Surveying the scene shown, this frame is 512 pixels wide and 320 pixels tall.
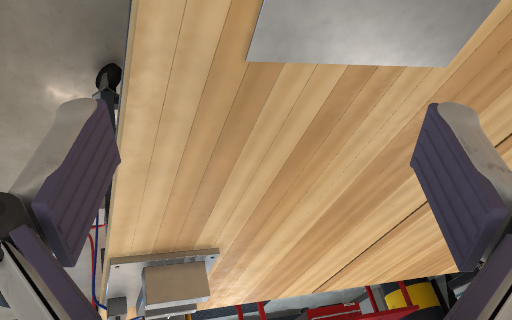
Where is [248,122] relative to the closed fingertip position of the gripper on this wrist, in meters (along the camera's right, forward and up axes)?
(-0.014, 0.477, 0.045)

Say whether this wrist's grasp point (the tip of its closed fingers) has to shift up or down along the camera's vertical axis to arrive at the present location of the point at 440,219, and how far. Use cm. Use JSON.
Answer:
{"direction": "down", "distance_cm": 2.6}

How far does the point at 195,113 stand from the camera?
570mm

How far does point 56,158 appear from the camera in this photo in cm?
10.5

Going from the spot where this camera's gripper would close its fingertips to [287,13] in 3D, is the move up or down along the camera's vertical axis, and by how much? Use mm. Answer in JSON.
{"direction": "up", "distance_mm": 149}

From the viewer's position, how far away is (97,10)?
5.200 ft

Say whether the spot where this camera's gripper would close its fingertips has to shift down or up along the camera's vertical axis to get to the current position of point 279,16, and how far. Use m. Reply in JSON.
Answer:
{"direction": "up", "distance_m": 0.146}

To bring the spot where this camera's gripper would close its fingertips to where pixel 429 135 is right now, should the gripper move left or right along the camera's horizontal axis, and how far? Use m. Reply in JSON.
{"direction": "right", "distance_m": 0.049}

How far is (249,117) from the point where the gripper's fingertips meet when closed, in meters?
0.47

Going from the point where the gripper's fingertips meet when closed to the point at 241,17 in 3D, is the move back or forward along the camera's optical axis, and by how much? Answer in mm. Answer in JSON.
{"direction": "forward", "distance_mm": 319}

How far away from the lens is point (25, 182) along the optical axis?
9.9 centimetres

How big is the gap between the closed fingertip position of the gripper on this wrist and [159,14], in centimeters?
33.9

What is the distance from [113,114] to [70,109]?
1624 millimetres

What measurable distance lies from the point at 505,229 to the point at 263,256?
1037 mm

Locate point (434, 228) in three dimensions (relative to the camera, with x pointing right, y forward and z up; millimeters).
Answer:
(521, 1244, -200)

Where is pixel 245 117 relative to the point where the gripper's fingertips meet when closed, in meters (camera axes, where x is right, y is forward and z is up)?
(-0.018, 0.466, 0.051)

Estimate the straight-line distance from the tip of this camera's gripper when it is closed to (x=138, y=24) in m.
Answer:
0.35

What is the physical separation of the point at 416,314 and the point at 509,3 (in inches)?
191.93

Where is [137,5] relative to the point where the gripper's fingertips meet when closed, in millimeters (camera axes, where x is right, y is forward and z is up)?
(-119, 282, 142)

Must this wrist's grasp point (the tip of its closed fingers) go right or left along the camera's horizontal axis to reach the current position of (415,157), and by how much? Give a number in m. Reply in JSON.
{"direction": "right", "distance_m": 0.048}
